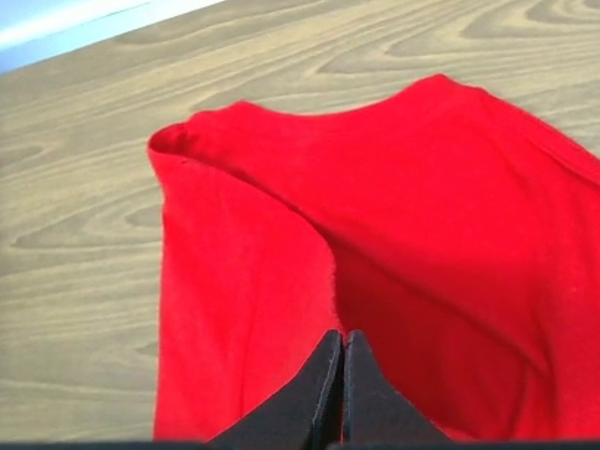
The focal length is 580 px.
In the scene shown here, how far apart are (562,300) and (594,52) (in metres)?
0.13

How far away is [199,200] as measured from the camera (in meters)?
0.39

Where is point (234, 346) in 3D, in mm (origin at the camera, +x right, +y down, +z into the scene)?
(-40, 75, 358)

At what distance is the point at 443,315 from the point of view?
306mm

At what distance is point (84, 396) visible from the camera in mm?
433

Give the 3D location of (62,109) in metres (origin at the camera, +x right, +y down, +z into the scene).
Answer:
(-0.183, -0.088, 0.477)

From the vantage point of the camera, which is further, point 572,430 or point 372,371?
point 572,430

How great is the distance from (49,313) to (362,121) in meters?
0.29

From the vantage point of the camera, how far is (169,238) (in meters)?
0.40

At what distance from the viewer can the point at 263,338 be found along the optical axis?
13.59 inches

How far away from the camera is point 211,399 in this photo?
362 millimetres

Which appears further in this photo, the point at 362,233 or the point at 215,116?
the point at 215,116

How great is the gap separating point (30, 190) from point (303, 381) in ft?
1.44

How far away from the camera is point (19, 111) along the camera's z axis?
0.50m

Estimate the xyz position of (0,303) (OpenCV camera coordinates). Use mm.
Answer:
(-239, 64, 488)

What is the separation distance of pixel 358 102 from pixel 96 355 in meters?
0.26

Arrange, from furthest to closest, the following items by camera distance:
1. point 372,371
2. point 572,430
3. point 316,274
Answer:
point 316,274 → point 572,430 → point 372,371

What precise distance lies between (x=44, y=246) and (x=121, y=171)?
0.09m

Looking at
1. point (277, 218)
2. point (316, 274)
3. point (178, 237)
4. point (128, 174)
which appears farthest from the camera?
point (128, 174)

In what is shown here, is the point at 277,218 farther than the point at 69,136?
No

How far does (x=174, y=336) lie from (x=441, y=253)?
0.609ft

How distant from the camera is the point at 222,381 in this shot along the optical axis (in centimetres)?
35.8

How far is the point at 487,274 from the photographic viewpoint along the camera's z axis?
297mm
